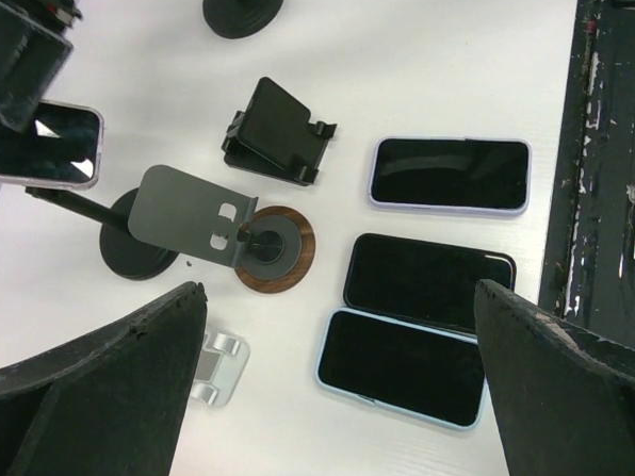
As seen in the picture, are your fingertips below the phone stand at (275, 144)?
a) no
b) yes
b
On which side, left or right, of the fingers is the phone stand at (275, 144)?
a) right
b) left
b
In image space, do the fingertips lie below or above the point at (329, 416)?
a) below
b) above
b
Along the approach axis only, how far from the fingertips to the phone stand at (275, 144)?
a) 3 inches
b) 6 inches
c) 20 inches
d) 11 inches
d
